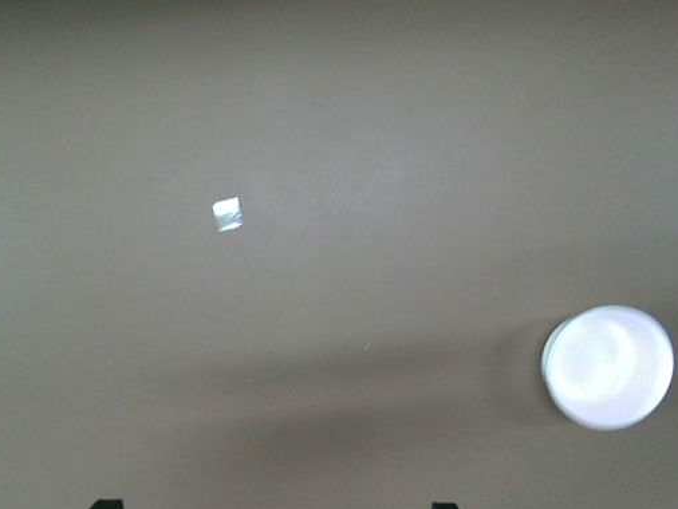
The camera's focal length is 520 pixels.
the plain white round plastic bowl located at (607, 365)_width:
5 inches
